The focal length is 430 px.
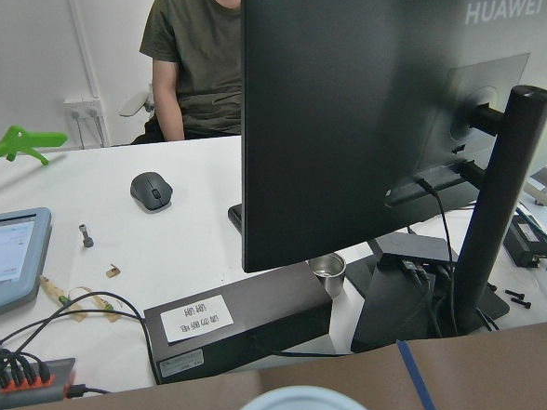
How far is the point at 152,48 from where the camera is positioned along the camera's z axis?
1.36 m

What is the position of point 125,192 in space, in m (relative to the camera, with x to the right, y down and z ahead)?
(-0.296, -0.024, 0.854)

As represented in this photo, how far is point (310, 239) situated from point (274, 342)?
0.492ft

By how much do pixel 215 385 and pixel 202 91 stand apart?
1124mm

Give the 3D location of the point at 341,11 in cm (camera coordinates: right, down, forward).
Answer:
(5.4, -15.2, 33.9)

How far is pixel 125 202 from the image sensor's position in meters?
0.83

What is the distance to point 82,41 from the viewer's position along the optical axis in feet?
6.49

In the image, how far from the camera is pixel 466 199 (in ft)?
1.94

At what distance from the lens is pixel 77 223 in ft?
2.55

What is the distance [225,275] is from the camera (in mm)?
675

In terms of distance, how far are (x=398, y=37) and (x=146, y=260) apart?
51.2 cm

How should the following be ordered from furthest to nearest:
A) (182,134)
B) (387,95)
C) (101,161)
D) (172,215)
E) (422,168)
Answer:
(182,134)
(101,161)
(172,215)
(422,168)
(387,95)

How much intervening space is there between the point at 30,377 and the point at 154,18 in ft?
3.78

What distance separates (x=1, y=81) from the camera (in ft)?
6.61

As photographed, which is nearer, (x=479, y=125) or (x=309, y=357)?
(x=479, y=125)

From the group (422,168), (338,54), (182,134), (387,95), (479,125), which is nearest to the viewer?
(338,54)

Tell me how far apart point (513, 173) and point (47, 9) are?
2074 mm

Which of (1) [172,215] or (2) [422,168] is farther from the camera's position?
(1) [172,215]

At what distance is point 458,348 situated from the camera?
45.0cm

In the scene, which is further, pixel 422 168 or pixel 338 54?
pixel 422 168

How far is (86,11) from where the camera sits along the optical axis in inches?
75.42

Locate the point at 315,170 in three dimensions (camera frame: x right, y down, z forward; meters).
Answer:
(0.042, -0.034, 0.429)

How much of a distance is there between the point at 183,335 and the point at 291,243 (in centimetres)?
16.9
